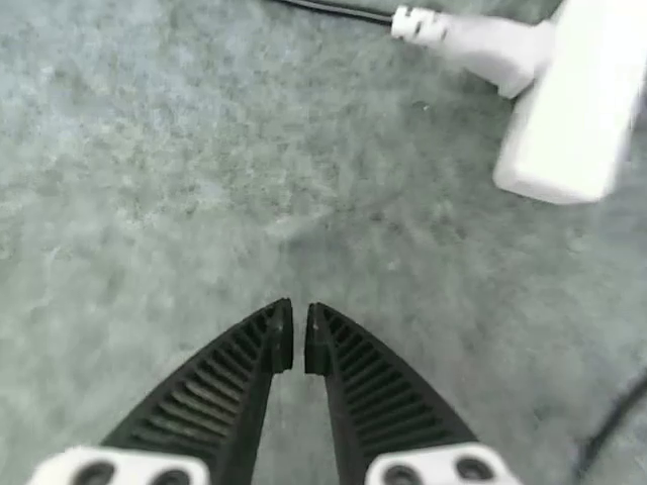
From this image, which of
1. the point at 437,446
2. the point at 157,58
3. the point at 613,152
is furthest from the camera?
the point at 157,58

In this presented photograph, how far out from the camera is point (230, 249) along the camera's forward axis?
0.132 meters

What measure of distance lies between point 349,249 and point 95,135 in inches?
3.05

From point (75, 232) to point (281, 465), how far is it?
3.62 inches

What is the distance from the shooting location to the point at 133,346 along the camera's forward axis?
0.134 m

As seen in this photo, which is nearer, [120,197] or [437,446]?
[437,446]

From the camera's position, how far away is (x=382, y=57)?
0.418ft

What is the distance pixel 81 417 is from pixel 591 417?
15.7cm

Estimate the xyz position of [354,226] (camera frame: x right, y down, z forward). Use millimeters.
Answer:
(6, -5, 133)

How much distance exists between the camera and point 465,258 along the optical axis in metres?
0.136

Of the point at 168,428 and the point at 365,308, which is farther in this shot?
the point at 365,308

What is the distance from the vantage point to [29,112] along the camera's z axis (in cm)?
12.5

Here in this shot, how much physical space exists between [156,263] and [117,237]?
0.013 meters

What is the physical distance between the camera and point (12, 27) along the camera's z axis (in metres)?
0.122

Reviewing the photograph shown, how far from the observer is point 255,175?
0.130 metres

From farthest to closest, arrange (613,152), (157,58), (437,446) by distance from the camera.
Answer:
(157,58) → (613,152) → (437,446)

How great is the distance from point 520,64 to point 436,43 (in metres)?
0.021

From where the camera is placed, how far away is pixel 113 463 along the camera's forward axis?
0.234ft

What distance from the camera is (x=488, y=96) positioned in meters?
0.130

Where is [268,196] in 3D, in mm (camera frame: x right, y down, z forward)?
(-19, -13, 131)

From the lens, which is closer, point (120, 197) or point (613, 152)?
point (613, 152)

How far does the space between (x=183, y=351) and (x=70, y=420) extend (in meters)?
0.040

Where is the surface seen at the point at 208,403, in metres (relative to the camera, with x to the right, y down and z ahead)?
(-0.025, 0.032, 0.091)
